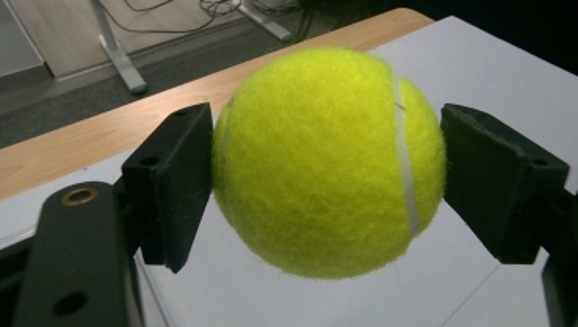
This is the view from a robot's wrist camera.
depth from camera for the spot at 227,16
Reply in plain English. It's roughly 203.5 cm from the lens.
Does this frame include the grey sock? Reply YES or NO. NO
